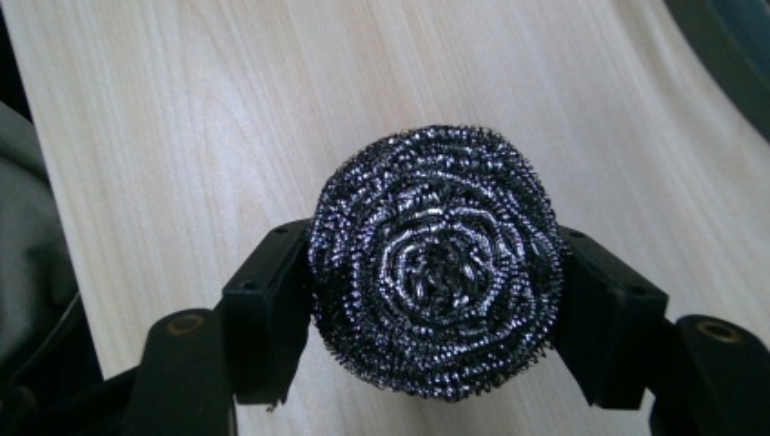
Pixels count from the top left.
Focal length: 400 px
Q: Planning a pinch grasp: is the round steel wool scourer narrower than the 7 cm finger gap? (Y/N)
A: Y
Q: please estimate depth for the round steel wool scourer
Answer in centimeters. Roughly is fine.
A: 7
